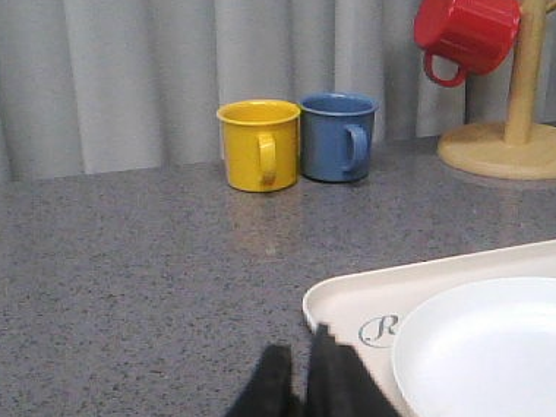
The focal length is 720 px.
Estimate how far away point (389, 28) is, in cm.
73.7
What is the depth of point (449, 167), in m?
0.698
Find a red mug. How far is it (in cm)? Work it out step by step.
Location: (466, 24)
Edges: (416, 20), (509, 51)
Size in the image = √((509 − 416)² + (51 − 20)²) = 98 px
Physical size ≈ 8.9 cm
Depth = focal length × physical size / size in the image = 720 × 8.9 / 98 = 65.4 cm
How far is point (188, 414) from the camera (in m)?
0.368
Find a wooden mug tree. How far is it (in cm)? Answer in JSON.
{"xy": [518, 148], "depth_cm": 71.0}
